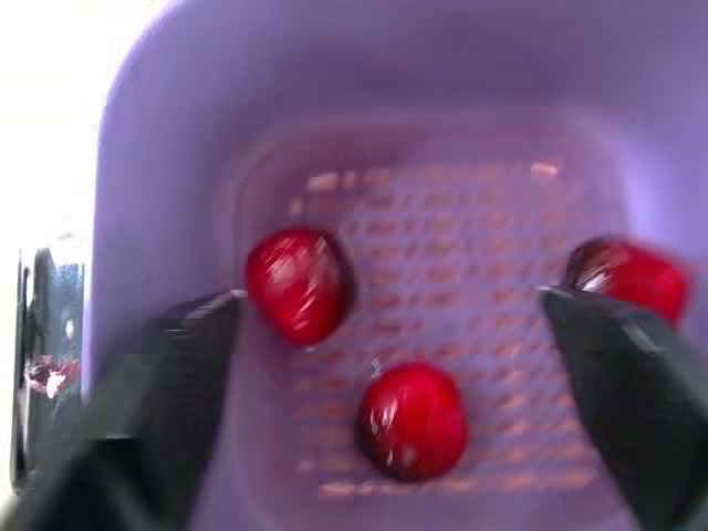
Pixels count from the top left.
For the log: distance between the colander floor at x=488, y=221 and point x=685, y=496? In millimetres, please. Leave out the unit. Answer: 86
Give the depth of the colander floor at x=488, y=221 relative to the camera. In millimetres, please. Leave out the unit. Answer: 133
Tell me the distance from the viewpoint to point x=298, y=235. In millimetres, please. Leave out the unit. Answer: 114
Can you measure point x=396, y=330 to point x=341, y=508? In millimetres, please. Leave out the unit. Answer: 53
